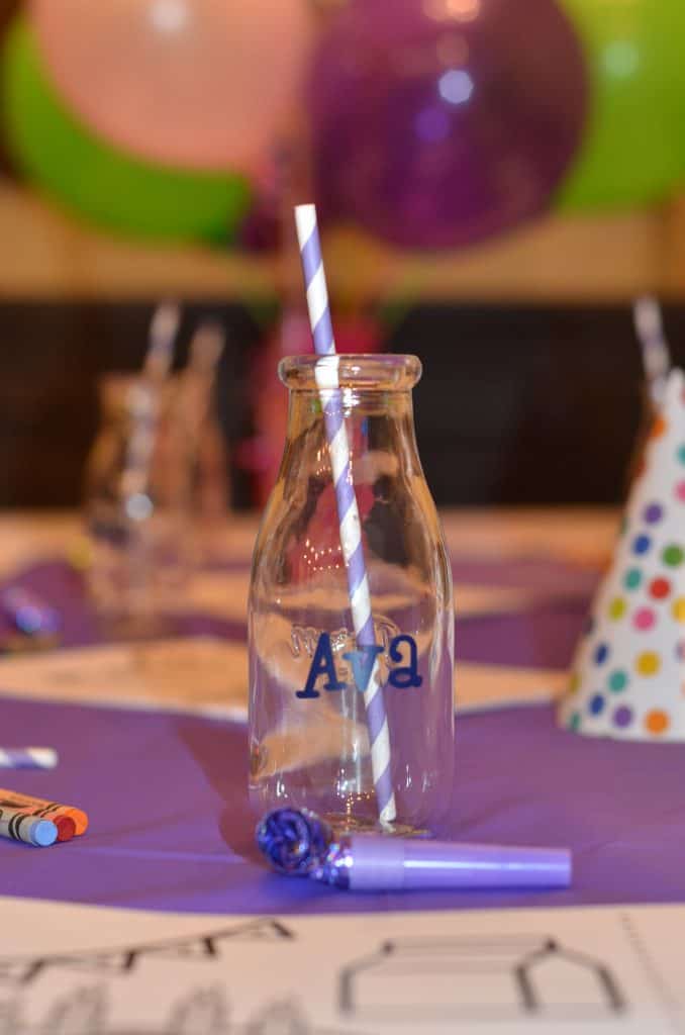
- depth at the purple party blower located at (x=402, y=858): 62.9 cm
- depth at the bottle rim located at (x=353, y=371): 66.6 cm
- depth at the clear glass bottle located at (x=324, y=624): 67.5 cm
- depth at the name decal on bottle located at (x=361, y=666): 66.7 cm
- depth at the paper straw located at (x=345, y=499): 67.3 cm
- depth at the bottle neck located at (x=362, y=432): 68.3 cm
